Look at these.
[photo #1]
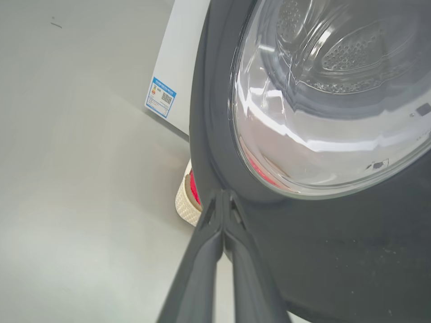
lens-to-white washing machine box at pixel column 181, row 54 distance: 0.437 m.
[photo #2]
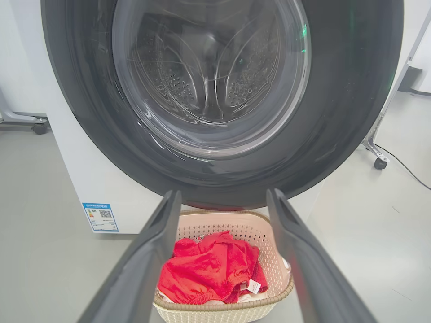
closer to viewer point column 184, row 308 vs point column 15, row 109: Point column 184, row 308.
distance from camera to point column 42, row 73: 0.327 m.
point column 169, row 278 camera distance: 0.410 m.
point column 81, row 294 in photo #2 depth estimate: 0.438 m.
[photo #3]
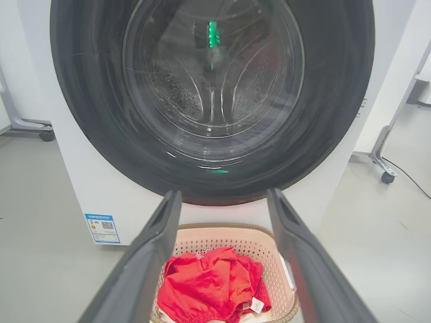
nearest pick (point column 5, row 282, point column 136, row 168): Point column 136, row 168.
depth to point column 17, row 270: 0.456 m.
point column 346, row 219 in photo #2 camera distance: 0.745 m.
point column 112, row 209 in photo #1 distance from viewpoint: 0.471 m.
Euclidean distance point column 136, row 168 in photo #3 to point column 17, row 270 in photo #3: 0.376 m.
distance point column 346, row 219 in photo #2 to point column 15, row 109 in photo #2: 1.320 m.
